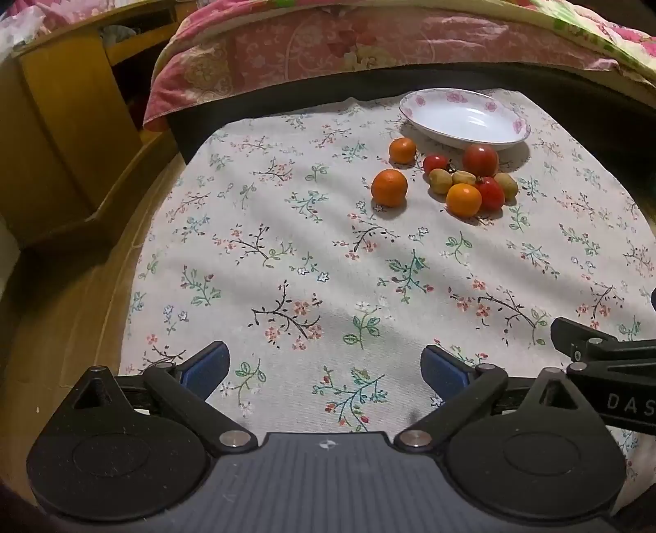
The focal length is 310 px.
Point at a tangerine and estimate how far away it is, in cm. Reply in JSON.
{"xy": [390, 184], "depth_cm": 27.1}
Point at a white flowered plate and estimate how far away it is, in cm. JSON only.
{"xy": [456, 117], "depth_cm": 37.8}
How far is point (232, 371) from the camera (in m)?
0.211
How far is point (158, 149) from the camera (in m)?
0.878
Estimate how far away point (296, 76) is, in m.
0.411
